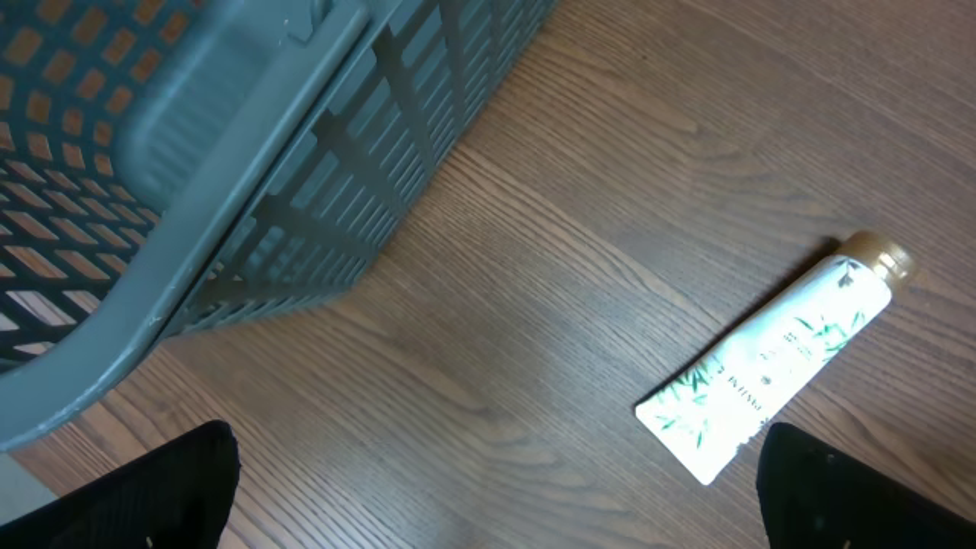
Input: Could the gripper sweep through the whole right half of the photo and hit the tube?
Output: yes
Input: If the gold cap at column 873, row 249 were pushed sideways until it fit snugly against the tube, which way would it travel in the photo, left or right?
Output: left
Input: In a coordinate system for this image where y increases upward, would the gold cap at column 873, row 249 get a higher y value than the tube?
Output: yes
